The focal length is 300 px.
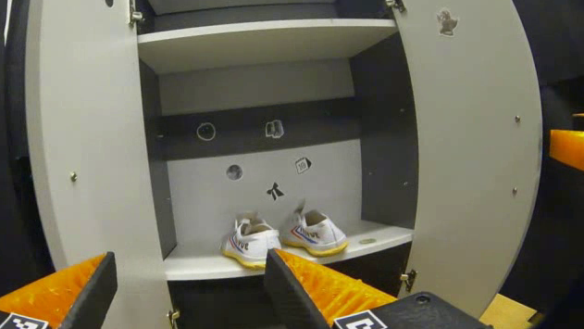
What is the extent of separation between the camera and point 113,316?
22.7 cm

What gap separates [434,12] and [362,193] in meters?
0.508

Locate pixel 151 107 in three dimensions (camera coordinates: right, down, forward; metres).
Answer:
(-0.274, -0.125, 0.522)

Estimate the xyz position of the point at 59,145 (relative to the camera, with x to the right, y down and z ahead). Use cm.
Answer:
(-16.9, -1.1, 16.9)

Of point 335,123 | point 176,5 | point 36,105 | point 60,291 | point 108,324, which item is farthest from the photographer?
point 335,123

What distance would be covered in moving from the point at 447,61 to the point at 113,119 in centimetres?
47.6

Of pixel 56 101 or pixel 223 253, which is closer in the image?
pixel 56 101

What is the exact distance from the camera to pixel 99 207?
0.771ft

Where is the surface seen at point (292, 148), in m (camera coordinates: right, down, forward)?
(0.003, -0.043, 0.720)

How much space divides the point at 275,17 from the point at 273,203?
0.532 meters

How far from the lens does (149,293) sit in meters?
0.357

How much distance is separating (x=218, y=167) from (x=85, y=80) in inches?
18.50

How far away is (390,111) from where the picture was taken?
1.961 feet

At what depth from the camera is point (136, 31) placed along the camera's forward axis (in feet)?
1.293

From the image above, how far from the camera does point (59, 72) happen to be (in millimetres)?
166

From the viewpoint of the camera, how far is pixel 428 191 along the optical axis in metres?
0.474

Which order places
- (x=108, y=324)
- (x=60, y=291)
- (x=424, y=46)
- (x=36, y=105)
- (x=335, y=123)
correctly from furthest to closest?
1. (x=335, y=123)
2. (x=424, y=46)
3. (x=108, y=324)
4. (x=36, y=105)
5. (x=60, y=291)

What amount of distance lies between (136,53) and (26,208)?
0.800m

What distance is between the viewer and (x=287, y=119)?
70.6cm

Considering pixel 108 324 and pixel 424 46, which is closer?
pixel 108 324

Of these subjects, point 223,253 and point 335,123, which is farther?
point 335,123

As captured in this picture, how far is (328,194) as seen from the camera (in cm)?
76.3

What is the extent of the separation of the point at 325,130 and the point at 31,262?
3.476 feet
